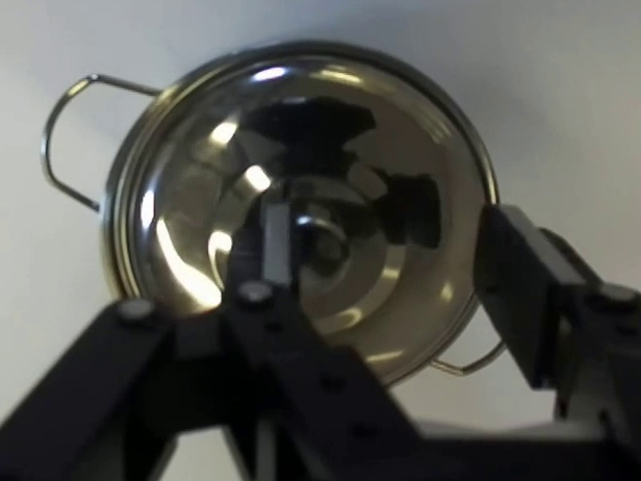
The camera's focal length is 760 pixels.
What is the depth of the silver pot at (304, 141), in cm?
17.5
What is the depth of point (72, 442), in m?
0.09
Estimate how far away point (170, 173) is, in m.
0.17
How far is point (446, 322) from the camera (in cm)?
18.0
